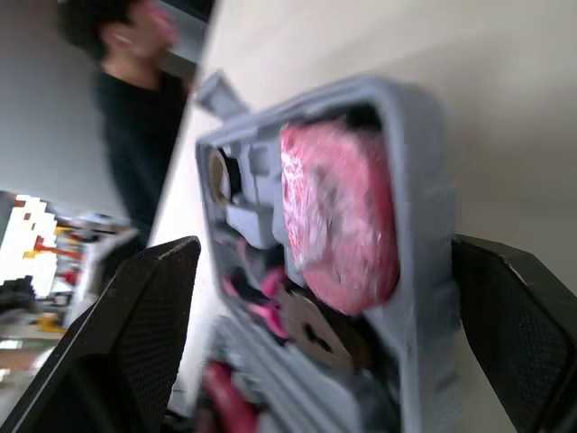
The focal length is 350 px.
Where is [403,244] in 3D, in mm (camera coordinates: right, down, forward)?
(26, 6, 80)

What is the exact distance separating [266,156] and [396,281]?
92mm

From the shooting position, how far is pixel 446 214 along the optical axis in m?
0.082

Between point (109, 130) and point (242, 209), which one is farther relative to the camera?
point (109, 130)

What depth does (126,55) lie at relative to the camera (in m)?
0.856

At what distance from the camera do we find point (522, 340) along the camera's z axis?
6.5 centimetres

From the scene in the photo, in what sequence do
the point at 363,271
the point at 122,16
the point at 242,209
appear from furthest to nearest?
the point at 122,16 > the point at 242,209 > the point at 363,271

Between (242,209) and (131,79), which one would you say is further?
(131,79)

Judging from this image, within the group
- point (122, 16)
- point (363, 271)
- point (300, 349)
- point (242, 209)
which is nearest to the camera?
point (363, 271)

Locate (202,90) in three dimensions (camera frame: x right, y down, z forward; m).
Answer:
(-0.042, -0.061, 0.168)

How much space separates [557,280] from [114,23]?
1006mm

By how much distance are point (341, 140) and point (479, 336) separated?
56 mm

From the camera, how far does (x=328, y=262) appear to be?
0.099 m

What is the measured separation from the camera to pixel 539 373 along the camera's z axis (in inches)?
2.44

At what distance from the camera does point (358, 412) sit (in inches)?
4.39

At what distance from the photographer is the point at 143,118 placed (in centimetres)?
86.9

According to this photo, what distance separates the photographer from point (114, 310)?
61 mm

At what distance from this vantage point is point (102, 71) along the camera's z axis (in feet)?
2.880

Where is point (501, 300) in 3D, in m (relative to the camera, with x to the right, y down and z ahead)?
(0.042, 0.016, 0.070)

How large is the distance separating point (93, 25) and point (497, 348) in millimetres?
1011

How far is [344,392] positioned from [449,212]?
0.070 m

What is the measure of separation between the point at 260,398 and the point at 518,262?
15.6 cm

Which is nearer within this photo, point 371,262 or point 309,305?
point 371,262
